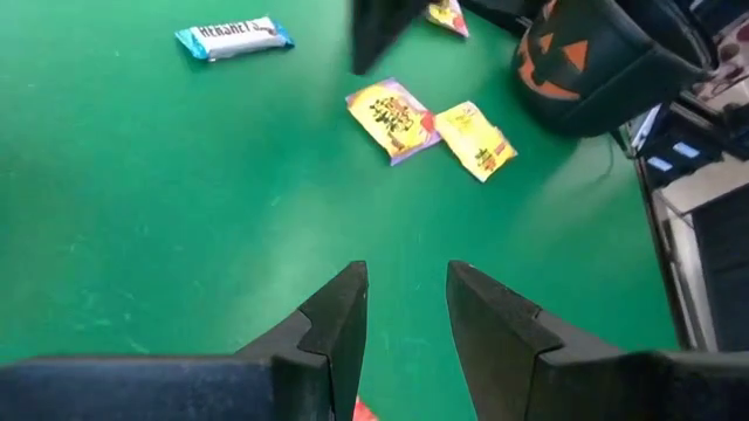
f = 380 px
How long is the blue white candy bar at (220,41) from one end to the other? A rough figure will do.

Approx. 89 millimeters

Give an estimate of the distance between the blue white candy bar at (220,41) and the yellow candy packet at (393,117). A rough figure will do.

Approx. 156 millimeters

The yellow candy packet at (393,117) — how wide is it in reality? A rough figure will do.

Approx. 76 millimeters

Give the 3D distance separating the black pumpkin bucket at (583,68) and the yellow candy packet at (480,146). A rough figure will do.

Approx. 123 millimeters

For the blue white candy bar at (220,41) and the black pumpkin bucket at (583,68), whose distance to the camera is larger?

The black pumpkin bucket

